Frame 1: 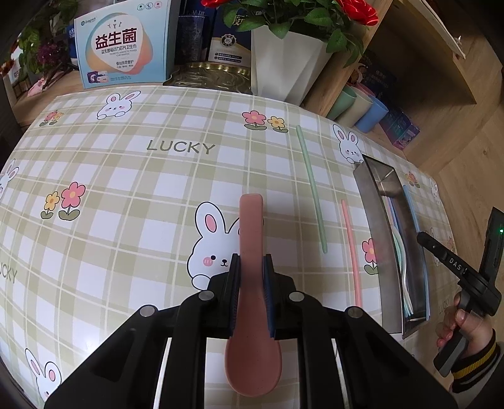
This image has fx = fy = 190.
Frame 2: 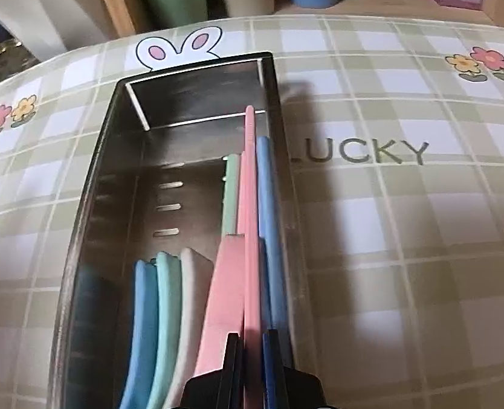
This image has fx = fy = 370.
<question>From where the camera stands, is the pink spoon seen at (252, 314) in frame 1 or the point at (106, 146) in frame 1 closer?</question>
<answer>The pink spoon seen at (252, 314) in frame 1.</answer>
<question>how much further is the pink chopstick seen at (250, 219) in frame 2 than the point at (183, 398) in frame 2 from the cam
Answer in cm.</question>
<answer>8.8 cm.</answer>
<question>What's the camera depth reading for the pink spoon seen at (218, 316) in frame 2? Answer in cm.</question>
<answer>13.8 cm.</answer>
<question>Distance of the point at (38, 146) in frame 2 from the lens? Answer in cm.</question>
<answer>25.8 cm.</answer>
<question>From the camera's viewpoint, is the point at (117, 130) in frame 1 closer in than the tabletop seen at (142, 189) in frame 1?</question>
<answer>No.</answer>
